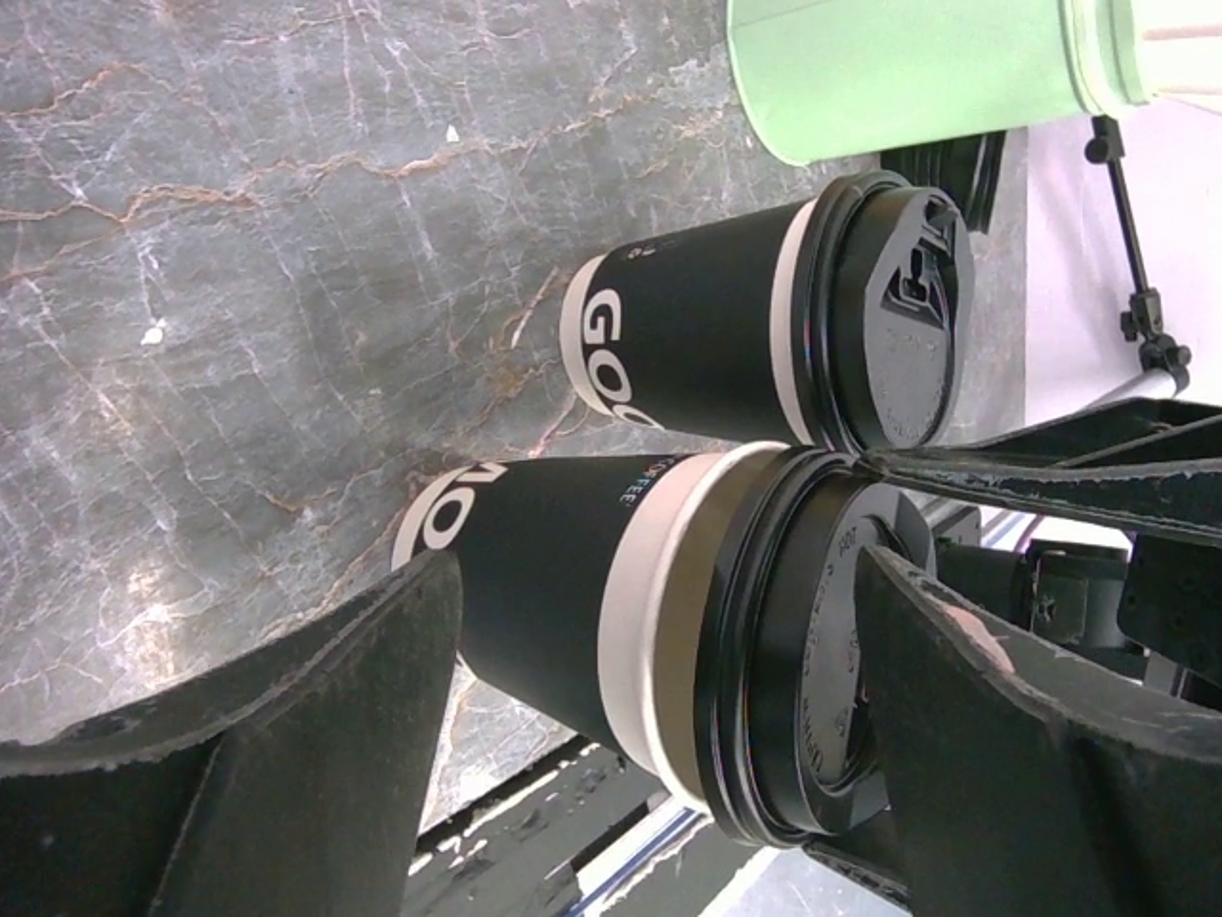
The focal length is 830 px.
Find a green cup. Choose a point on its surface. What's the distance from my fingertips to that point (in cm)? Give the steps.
Where the fingertips would meet: at (653, 564), depth: about 14.9 cm
Green cup: at (867, 75), depth: about 33.4 cm
Forward = object depth - fingertip depth = 33.4 - 14.9 = 18.5 cm
Right of the fingertips: about 8.5 cm
Down from the fingertips: about -17.5 cm
Distance = sqrt(forward^2 + right^2 + down^2) = sqrt(18.5^2 + 8.5^2 + (-17.5)^2) = 26.8 cm
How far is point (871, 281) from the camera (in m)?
0.212
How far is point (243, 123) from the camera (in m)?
0.201
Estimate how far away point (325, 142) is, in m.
0.218
